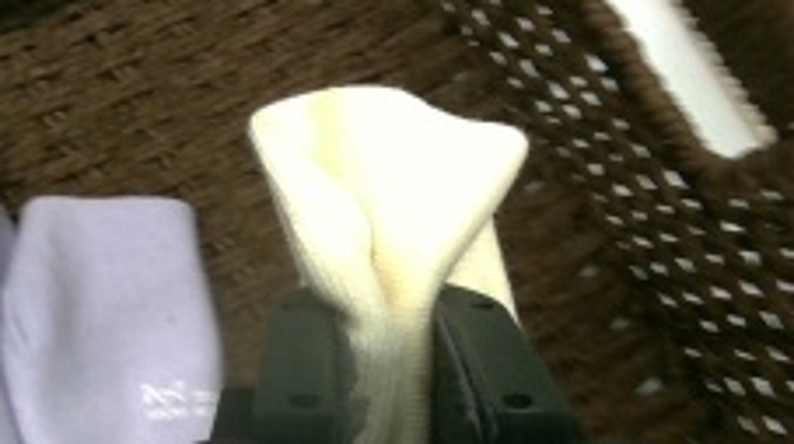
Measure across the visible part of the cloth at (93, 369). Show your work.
Real size ~ 5.7 cm
Edge pixels: (8, 387), (217, 345)
Size in the image = sqrt((217 - 8)**2 + (387 - 345)**2) = 213 px
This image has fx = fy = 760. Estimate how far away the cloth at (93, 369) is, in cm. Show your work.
Depth = focal length * real size / size in the image = 760 * 5.7 / 213 = 20.3 cm
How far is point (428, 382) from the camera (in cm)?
10.6
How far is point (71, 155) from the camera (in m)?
0.24
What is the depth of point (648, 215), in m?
0.23
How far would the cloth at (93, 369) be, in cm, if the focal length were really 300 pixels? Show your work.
Depth = focal length * real size / size in the image = 300 * 5.7 / 213 = 8.0 cm
